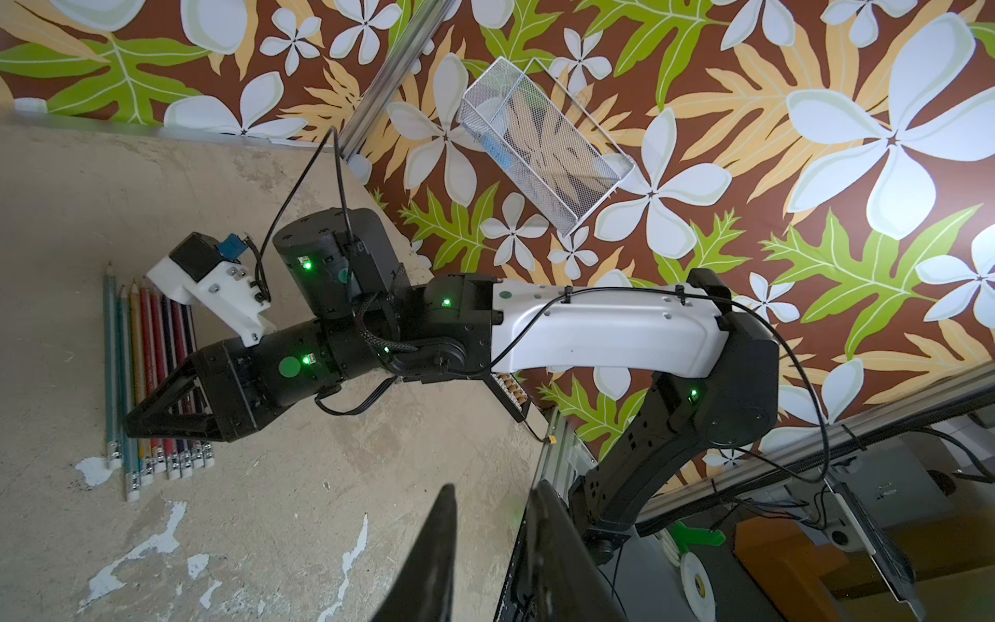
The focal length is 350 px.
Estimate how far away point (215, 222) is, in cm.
43.9
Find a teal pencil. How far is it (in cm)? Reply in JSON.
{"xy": [109, 270], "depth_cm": 32.8}
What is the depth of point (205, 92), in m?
0.491
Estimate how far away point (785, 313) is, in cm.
60.2
